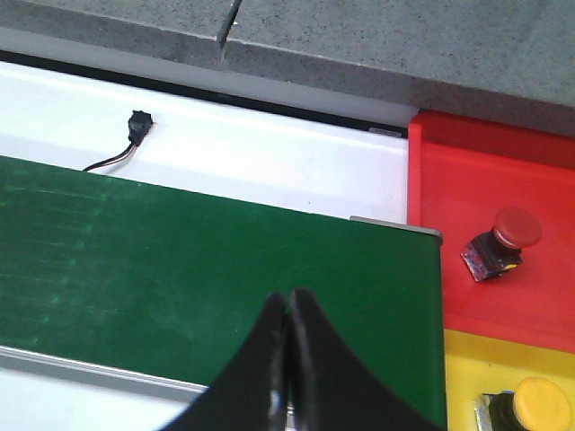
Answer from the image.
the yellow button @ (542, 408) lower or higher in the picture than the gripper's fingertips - Lower.
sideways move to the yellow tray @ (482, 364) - Right: 16.4 cm.
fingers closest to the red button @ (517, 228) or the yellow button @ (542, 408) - The yellow button.
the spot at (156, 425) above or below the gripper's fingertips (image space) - Below.
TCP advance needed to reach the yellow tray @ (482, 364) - 21.2 cm.
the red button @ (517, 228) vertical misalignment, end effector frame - Down: 7.7 cm.
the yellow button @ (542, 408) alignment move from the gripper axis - Right: 16.6 cm, down: 15.7 cm.
